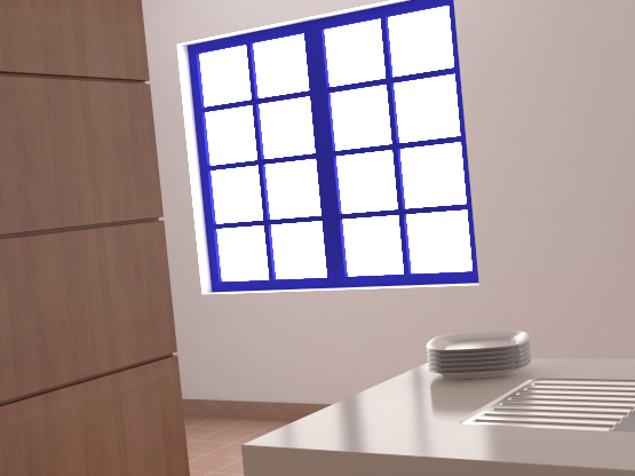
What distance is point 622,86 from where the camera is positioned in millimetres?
4449

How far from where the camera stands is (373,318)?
17.2 ft

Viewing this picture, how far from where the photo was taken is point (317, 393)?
17.9 feet

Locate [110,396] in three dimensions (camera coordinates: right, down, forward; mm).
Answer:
(-562, 430, 2759)

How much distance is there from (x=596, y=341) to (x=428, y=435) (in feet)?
10.0

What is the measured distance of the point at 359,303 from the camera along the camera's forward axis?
527 cm

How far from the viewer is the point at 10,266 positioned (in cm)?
250

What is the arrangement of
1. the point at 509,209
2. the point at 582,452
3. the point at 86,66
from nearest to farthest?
the point at 582,452 < the point at 86,66 < the point at 509,209

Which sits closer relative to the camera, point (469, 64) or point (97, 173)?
point (97, 173)

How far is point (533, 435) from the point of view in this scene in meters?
1.69

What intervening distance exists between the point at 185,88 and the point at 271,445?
13.9 feet

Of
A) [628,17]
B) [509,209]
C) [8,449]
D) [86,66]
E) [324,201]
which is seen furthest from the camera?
[324,201]

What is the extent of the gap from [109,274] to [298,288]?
2.84m

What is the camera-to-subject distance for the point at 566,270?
183 inches

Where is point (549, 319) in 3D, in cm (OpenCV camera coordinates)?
(108, 38, 473)

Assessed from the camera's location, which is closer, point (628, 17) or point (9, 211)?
point (9, 211)

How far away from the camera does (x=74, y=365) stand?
2.66 m

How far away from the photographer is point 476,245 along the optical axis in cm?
489

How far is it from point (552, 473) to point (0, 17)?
1.76 meters

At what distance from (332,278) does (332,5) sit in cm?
144

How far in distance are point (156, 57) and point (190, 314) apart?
149 centimetres

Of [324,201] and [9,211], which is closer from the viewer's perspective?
[9,211]

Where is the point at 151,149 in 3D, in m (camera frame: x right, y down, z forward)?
(-0.48, -0.26, 2.95)
